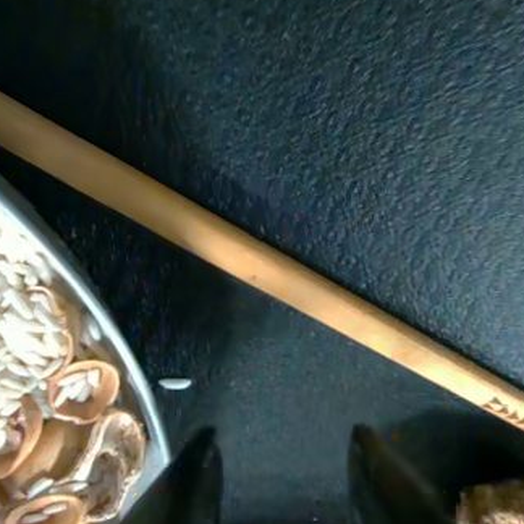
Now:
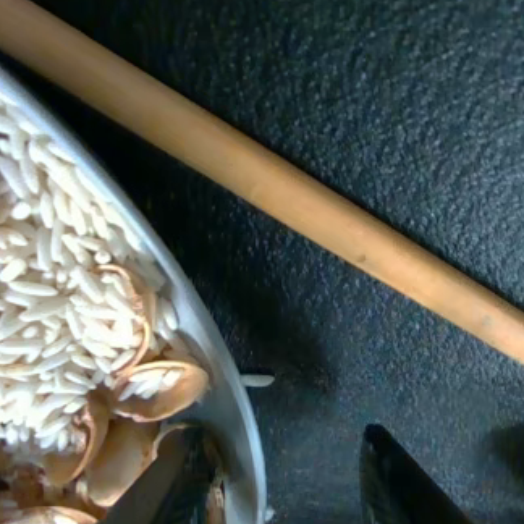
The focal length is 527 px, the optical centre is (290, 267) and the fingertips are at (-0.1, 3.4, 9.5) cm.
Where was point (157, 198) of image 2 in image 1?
[80, 229]
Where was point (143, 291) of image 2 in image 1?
[66, 308]
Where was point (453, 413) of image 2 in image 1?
[351, 408]
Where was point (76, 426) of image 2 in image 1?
[12, 426]
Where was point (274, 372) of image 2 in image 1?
[190, 376]
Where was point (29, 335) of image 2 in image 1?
out of view
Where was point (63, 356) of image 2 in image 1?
[0, 365]
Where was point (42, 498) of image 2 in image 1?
out of view
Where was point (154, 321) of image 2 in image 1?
[78, 333]
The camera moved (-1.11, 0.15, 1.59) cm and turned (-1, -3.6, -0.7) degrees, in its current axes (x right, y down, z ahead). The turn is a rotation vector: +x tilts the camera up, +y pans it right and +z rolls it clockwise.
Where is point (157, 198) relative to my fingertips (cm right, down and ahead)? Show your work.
Match in image 1: (80, 229)
Lens distortion: small
Without the rotation = (80, 229) rotated by (1, 3.6, 0.7) degrees = (118, 218)
Shift in x = 118 − 157 = -39 px
Pixels from centre = 118 − 290 = -172 px
Depth = (focal length × move right − pixels from centre × move ahead) / shift = (527 × (-1.11) − (-172) × 1.59) / (-39) = (-584.97 − (-273.48)) / (-39) = -311.49 / (-39) = 8.0 cm
Right of the camera = (x − centre x) × depth / focal length = (157 − 290) × 8.0 / 527 = -2.0 cm
Down from the camera = (y − centre y) × depth / focal length = (198 − 267) × 8.0 / 527 = -1.0 cm
From the fingertips = (right, down, depth) − fingertips = (-2.0, -1.0, 8.0) − (-0.1, 3.4, 9.5) = (-1.9, -4.4, -1.5) cm
Between the fingers? no
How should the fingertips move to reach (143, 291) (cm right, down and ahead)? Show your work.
Match in image 1: (66, 308)
Lens distortion: small
Without the rotation = (66, 308) rotated by (1, 3.6, 0.7) degrees = (104, 295)
Shift in x = 104 − 143 = -39 px
Pixels from centre = 104 − 290 = -186 px
Depth = (focal length × move right − pixels from centre × move ahead) / shift = (527 × (-1.11) − (-186) × 1.59) / (-39) = (-584.97 − (-295.74)) / (-39) = -289.23 / (-39) = 7.4 cm
Right of the camera = (x − centre x) × depth / focal length = (143 − 290) × 7.4 / 527 = -2.1 cm
Down from the camera = (y − centre y) × depth / focal length = (291 − 267) × 7.4 / 527 = 0.3 cm
From the fingertips = (right, down, depth) − fingertips = (-2.1, 0.3, 7.4) − (-0.1, 3.4, 9.5) = (-2.0, -3.1, -2.1) cm
Between the fingers? no
